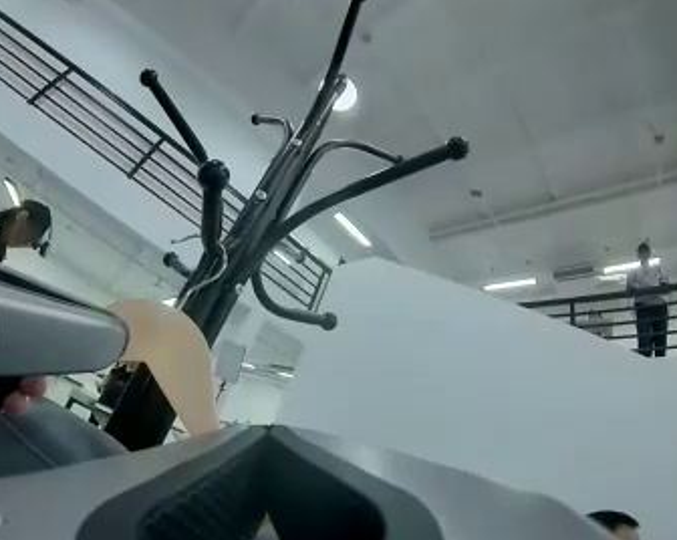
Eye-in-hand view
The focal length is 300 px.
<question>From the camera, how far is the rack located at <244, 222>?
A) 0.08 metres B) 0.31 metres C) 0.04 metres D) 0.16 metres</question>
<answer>B</answer>
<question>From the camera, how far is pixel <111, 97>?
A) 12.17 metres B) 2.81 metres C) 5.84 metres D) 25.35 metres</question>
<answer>B</answer>
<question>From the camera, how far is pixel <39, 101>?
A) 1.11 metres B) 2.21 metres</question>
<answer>B</answer>
